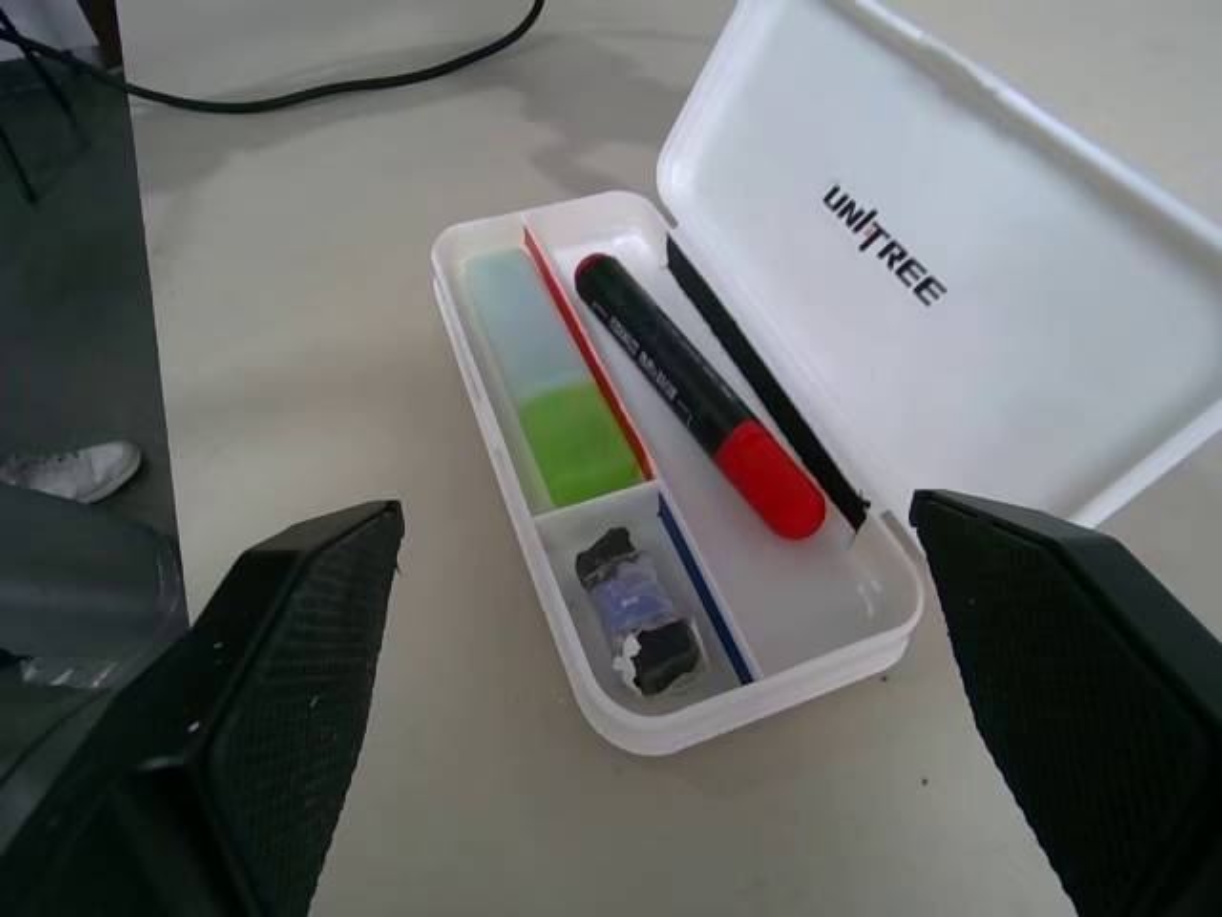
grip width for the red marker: 0.7 inches.
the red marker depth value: 8.6 inches.
